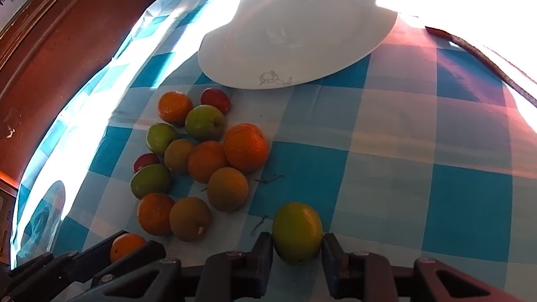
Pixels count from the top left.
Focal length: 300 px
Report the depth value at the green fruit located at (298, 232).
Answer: ~137 mm
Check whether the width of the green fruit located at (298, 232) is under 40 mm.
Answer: Yes
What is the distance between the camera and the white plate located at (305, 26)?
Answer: ~274 mm
